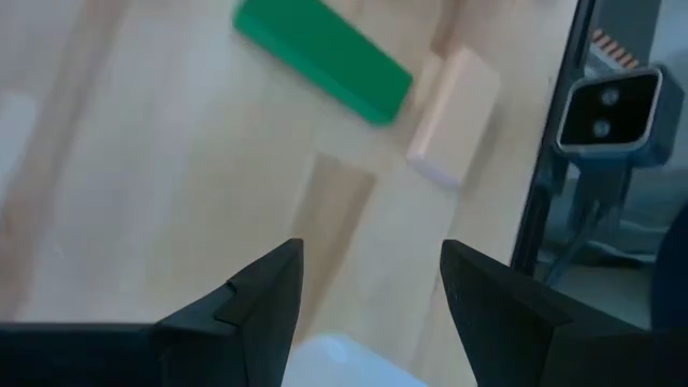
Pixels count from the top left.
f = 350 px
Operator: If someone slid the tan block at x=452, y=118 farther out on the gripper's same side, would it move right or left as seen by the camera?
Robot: Right
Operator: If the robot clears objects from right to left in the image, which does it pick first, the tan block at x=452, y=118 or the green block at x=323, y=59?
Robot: The tan block
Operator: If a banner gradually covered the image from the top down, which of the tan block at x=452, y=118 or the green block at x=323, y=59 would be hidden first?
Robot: The green block
